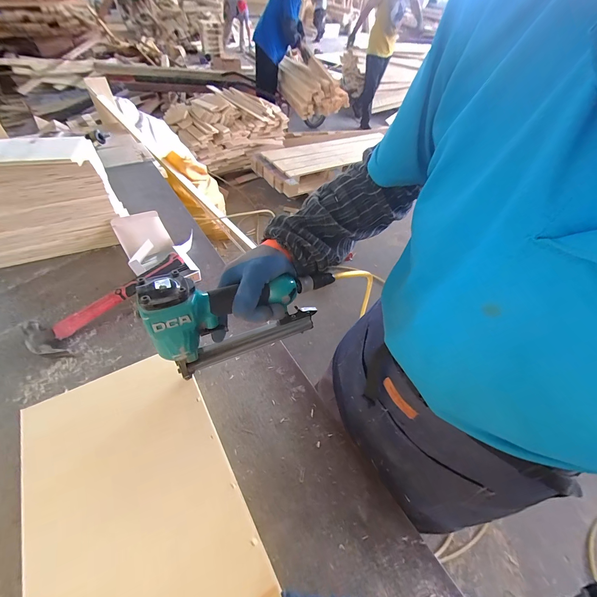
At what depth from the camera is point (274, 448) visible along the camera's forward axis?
1.536 feet

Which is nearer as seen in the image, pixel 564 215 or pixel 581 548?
pixel 564 215

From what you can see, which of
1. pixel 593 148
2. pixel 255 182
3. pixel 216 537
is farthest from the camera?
pixel 255 182

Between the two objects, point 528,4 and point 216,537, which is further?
point 216,537

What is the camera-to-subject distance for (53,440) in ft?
1.067

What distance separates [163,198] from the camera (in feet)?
3.050

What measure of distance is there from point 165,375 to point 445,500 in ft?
1.528

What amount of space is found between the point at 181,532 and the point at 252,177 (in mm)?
2635

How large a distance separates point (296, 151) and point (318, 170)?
317mm

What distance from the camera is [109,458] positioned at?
1.078ft

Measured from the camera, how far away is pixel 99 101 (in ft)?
4.185

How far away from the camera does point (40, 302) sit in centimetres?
62.4

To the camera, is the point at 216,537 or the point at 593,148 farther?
the point at 216,537

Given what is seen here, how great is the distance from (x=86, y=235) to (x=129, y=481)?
2.175 ft

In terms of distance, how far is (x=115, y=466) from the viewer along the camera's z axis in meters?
0.326

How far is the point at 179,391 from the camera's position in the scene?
1.299 ft

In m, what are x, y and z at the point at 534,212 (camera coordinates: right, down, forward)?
(0.157, -0.057, 0.183)

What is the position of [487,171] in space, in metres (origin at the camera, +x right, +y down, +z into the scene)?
(0.147, -0.099, 0.214)

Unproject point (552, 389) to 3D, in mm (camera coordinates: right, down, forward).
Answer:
(196, 70, 213)

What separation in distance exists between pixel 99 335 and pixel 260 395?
36.6 centimetres

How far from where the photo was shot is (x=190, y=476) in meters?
0.331

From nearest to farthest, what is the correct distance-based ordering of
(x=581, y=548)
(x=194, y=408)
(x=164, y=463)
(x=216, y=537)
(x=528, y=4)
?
(x=528, y=4), (x=216, y=537), (x=164, y=463), (x=194, y=408), (x=581, y=548)

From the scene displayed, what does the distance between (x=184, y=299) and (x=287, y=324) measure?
181 millimetres
